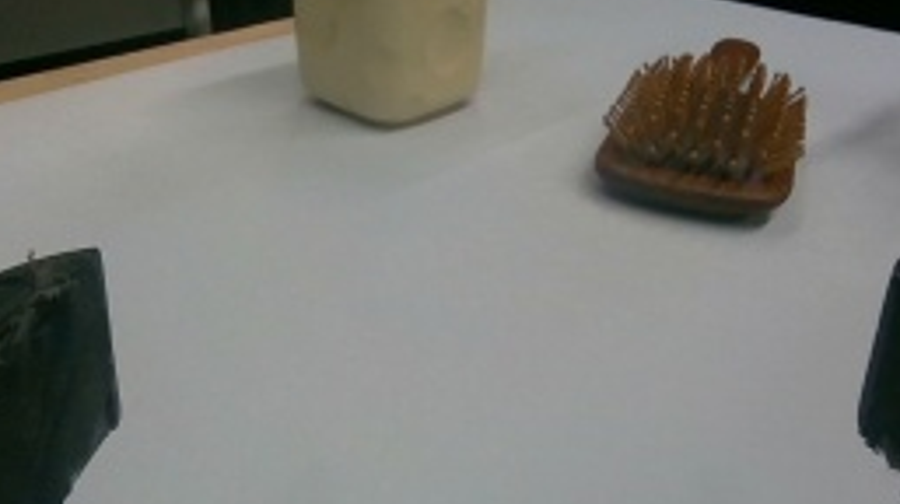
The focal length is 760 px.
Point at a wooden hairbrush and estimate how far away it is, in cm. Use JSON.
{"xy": [702, 145], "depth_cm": 32.2}
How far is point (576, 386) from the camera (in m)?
0.229
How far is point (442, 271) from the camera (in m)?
0.283
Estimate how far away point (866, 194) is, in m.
0.346
